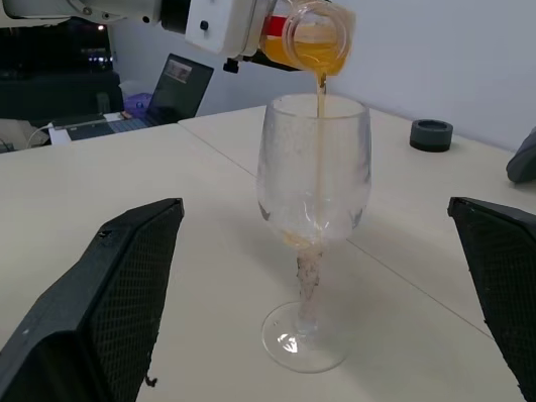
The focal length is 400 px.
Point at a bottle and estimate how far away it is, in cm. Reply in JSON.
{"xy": [307, 31], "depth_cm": 23.3}
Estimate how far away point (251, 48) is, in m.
0.251
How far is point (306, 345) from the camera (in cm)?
28.2
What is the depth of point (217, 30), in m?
0.234
